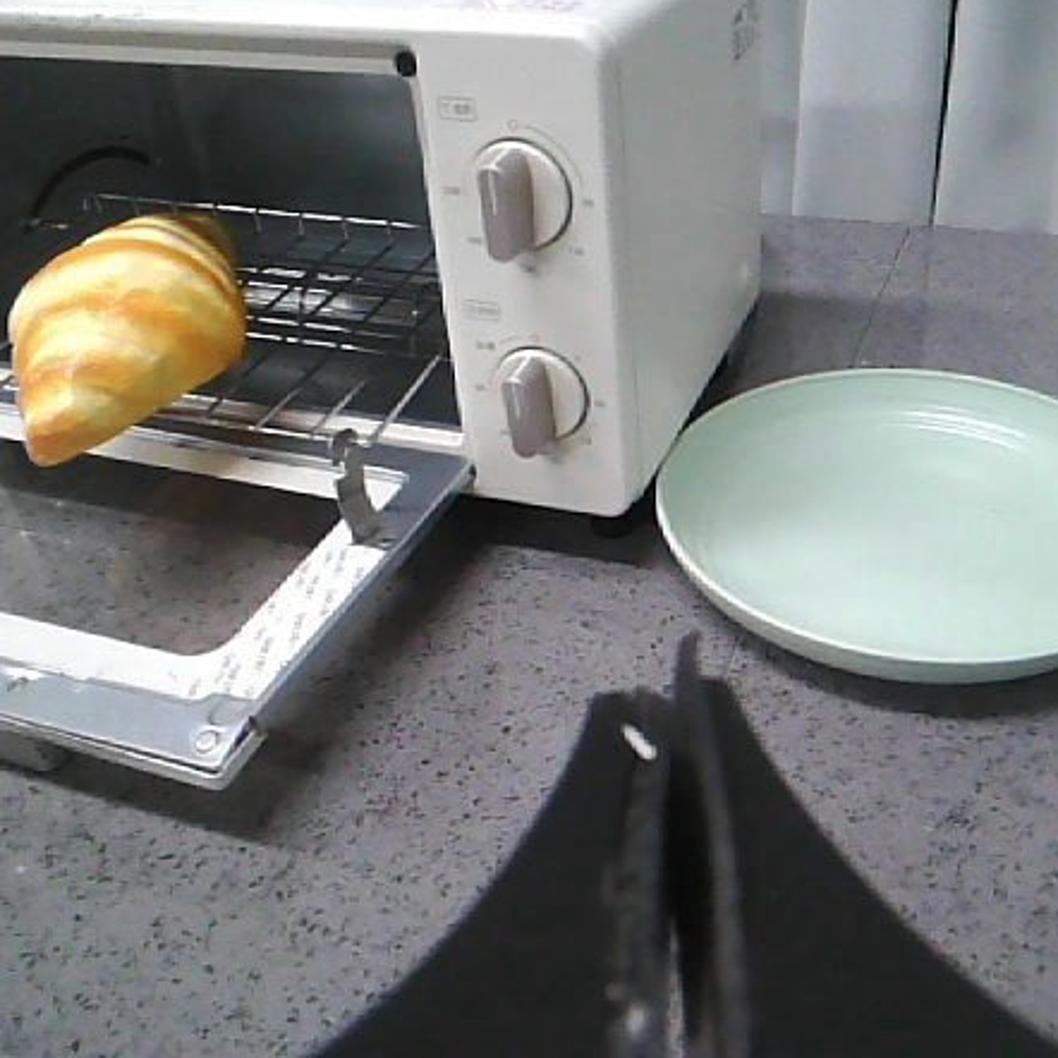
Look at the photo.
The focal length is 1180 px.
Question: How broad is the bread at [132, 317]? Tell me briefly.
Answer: 9 centimetres or so.

